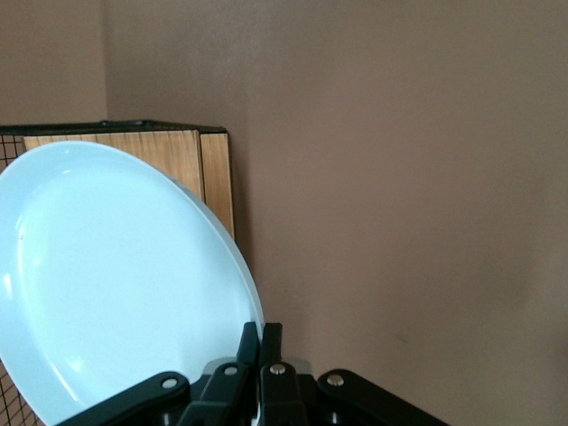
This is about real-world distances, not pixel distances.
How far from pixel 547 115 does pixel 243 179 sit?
39.5 centimetres

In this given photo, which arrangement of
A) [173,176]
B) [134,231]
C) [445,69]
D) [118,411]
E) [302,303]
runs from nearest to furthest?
[118,411], [134,231], [173,176], [445,69], [302,303]

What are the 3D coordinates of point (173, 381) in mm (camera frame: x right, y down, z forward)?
(-35, 53, 109)

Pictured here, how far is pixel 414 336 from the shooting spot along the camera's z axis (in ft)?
1.679

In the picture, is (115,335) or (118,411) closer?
(118,411)

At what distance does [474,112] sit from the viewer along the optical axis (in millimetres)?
439

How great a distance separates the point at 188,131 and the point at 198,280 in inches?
6.50

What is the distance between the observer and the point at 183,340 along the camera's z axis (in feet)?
0.598

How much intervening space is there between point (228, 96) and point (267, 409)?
40.7cm

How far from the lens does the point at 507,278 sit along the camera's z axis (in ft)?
1.602

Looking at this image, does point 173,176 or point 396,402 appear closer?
point 396,402

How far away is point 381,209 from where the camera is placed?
18.50 inches

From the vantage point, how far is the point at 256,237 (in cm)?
48.1

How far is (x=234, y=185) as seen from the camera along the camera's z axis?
0.464 m

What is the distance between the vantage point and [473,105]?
1.433 feet

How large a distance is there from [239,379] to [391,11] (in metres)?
0.446

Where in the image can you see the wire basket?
(7,152)

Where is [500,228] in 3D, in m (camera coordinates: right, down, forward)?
(0.297, 0.022, 0.473)

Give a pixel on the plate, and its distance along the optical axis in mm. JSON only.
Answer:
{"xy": [112, 275], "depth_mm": 187}
